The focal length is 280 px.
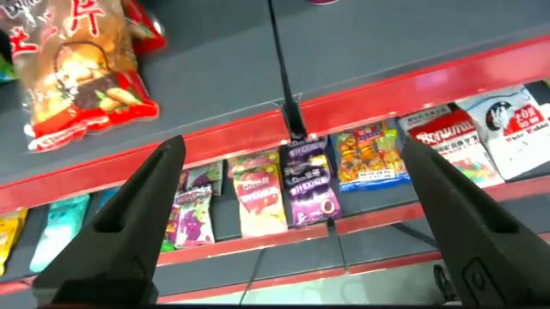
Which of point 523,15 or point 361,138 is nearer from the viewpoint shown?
point 523,15

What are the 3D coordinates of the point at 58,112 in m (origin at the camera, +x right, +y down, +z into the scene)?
(-0.254, -0.057, 0.329)

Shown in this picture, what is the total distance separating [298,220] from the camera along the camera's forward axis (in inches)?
24.73

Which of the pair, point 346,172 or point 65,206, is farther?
point 65,206

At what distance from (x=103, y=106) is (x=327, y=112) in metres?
0.255

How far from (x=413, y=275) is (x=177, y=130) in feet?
3.139

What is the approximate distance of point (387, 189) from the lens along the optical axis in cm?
61.3

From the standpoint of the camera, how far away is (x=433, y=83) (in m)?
0.261

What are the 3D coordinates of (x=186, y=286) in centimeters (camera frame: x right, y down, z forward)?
(-32.1, 46.3, 103.3)

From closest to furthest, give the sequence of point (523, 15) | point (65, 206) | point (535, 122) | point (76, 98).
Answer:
1. point (523, 15)
2. point (76, 98)
3. point (535, 122)
4. point (65, 206)

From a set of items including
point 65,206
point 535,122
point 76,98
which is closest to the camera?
point 76,98

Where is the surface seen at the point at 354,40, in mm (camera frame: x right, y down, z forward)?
(84, -126, 294)

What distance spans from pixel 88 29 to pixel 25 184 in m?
0.206

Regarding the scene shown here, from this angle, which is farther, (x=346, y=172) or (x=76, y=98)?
(x=346, y=172)

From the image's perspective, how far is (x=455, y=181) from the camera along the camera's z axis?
9.4 cm

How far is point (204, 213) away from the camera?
69.2cm

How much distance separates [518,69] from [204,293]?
1.062 m

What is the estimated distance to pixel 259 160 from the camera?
2.313 feet

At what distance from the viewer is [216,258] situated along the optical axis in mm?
1042

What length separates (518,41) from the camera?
242 mm

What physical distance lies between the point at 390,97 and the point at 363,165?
37.1 centimetres

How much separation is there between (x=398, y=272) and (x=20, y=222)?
1255 mm

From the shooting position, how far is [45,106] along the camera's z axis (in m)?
0.332
